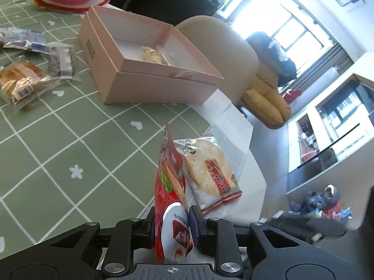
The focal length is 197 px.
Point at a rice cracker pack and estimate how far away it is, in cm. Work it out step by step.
Pixel: (208, 171)
Edges: (193, 138), (222, 203)
Size in pixels = sqrt((222 - 193)^2 + (203 - 138)^2) = 71 px
Physical size ≈ 9.3 cm
Depth = focal length * physical size / size in pixels = 197 * 9.3 / 71 = 25.8 cm
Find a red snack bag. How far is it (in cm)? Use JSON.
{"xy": [170, 195], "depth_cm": 12.9}
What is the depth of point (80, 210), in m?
0.155
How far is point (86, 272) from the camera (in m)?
0.054
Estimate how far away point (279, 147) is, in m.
2.707
